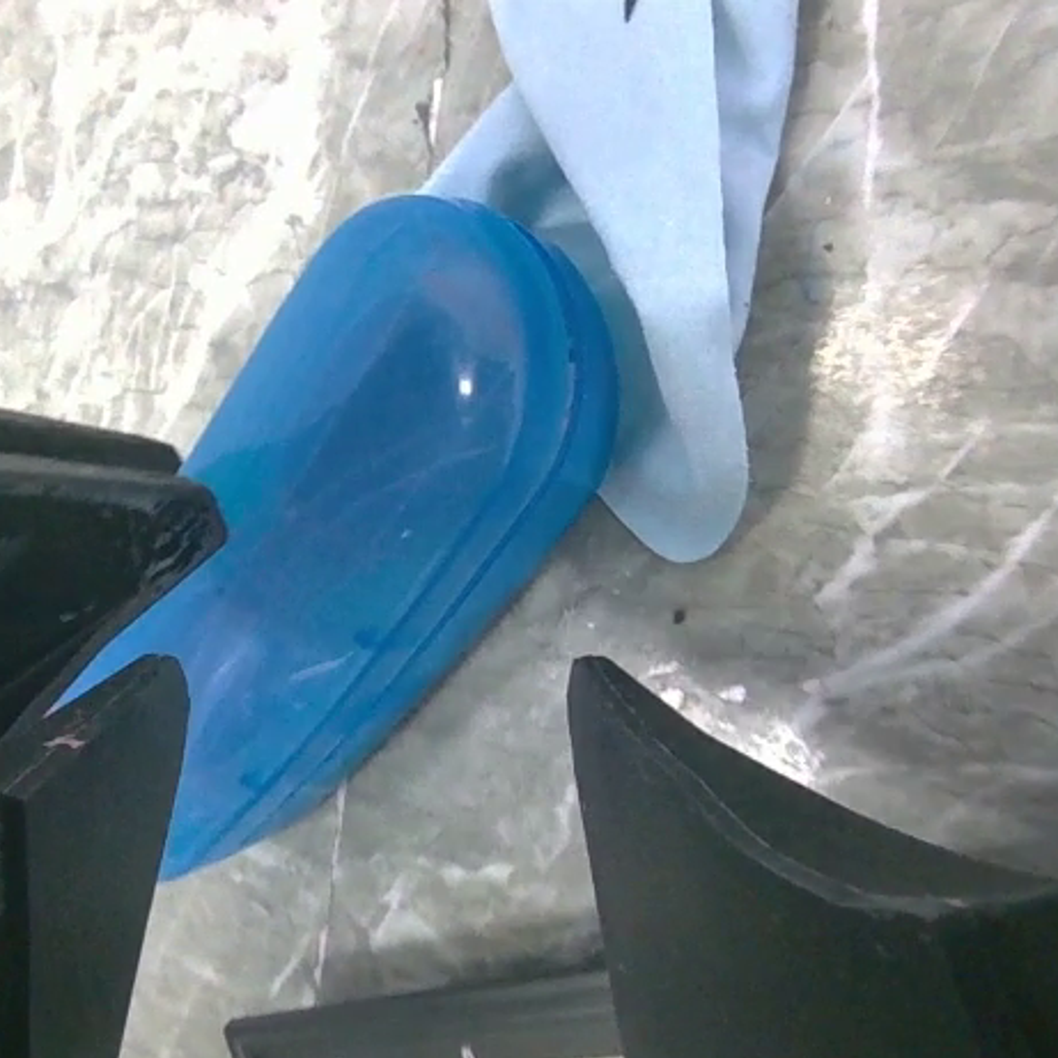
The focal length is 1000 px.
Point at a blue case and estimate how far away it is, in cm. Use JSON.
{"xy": [407, 441], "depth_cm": 16.0}
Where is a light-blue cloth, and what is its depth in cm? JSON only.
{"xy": [616, 154], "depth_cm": 14.3}
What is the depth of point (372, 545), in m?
0.165
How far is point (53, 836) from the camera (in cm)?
9.5
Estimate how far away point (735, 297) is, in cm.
14.5
